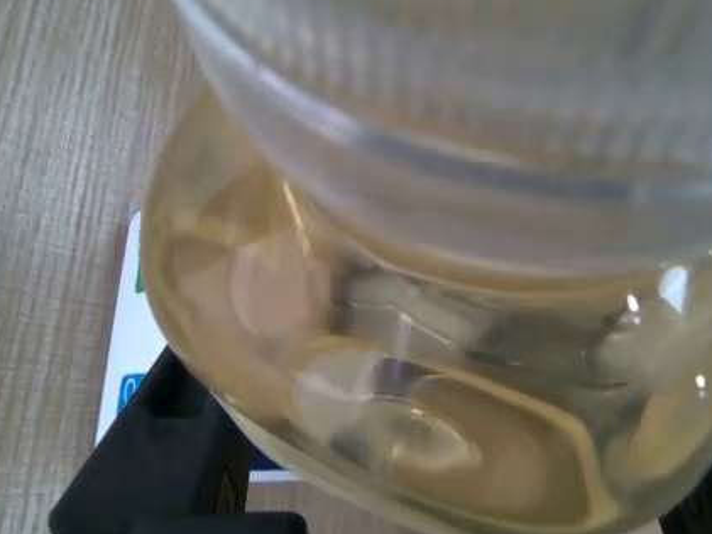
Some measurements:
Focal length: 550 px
Say the depth of the point at [156, 102]. In cm, please. Return JSON. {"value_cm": 22.2}
How far from the camera would you say the point at [117, 39] is (cm)? Return JSON. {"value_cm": 21.5}
Calculate the distance from the point at [29, 303] to the point at [109, 59]. In cm, please. Return JSON. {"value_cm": 9.6}
Taking 40 centimetres as the threshold, is the point at [29, 303] beyond it from the camera? Return JSON. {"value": false}
I'd like the distance from the camera to the point at [61, 164]. In cm, please. Return JSON. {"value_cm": 19.0}
dist the point at [117, 39] to the point at [29, 68] (cm)? Return JSON. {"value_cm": 3.7}
Quick check: how far is the point at [156, 102] from the point at [61, 164] (cm)? Return JSON. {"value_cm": 4.8}
Given 14 centimetres, is the point at [109, 59] nearer the camera than that? Return JSON. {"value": false}
